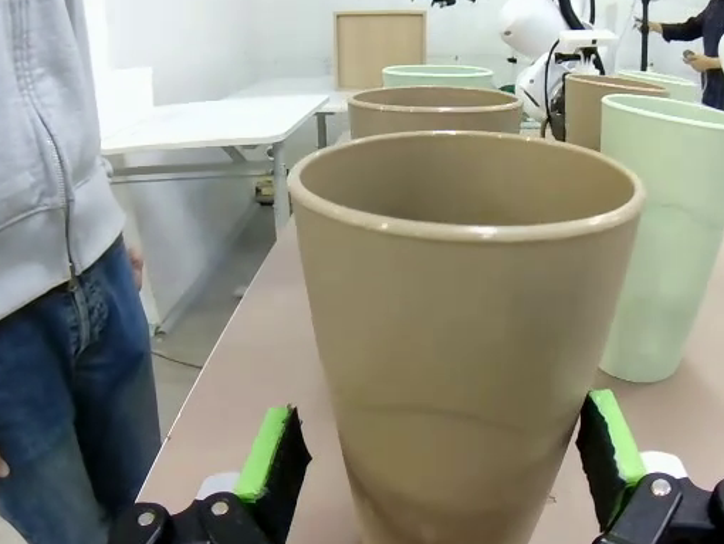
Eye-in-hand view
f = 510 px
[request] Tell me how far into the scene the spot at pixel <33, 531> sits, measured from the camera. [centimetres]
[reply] approx. 44.5 centimetres
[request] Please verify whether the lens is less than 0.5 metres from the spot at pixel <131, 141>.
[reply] no
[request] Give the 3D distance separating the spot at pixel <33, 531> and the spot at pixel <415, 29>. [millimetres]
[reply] approx. 2245 millimetres
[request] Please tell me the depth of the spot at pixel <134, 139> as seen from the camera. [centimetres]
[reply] approx. 104.7 centimetres
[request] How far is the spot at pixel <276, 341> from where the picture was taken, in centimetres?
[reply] approx. 33.7 centimetres
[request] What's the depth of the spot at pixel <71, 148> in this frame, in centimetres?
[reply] approx. 41.4 centimetres
